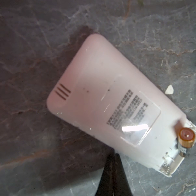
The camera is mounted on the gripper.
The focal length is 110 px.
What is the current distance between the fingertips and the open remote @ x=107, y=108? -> 4.9 centimetres
